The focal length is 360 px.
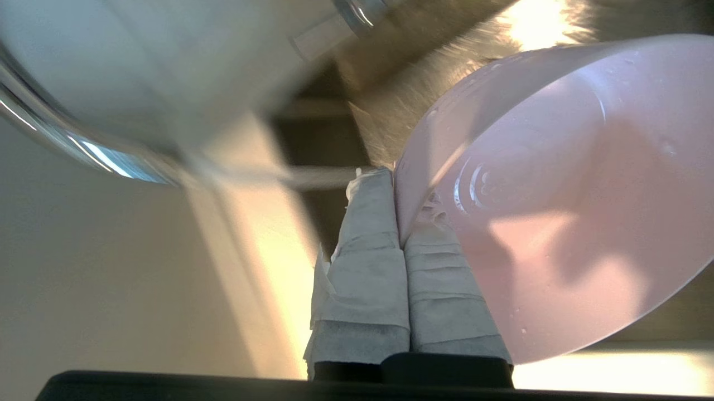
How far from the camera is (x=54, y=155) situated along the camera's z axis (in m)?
0.490

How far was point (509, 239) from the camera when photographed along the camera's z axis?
0.195 m

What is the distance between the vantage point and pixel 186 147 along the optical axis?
24.12 inches

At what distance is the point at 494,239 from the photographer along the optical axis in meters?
0.194

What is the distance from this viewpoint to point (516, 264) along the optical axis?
19.5cm

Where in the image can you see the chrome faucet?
(84,150)

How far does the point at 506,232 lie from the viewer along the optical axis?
19.4 centimetres
